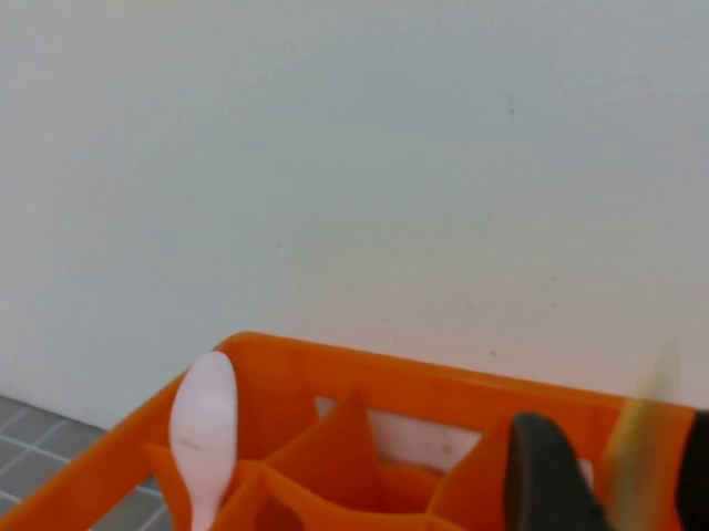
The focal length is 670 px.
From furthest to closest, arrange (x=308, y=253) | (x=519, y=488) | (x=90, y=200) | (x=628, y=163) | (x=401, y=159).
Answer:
(x=90, y=200), (x=308, y=253), (x=401, y=159), (x=628, y=163), (x=519, y=488)

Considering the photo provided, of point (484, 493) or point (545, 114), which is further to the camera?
point (484, 493)

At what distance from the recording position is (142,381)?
410mm

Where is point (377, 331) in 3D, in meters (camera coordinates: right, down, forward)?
(0.011, 0.023, 0.304)

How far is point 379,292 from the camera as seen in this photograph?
293mm

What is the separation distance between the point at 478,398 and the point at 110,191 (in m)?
0.207

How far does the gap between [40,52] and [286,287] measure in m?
0.159

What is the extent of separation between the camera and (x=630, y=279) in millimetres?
238

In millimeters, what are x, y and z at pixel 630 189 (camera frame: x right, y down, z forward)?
(92, -30, 224)

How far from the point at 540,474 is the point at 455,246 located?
17.9 centimetres

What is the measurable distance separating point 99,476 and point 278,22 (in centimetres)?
19.2

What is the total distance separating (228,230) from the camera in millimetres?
315

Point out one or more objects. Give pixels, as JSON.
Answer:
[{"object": "white spoon", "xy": [204, 433]}, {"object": "yellow utensil", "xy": [647, 441]}]

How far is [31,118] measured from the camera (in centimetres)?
34.1

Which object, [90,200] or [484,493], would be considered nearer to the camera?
[484,493]

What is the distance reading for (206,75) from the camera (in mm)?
280

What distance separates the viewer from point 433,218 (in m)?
0.264

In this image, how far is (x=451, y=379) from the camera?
0.274 metres
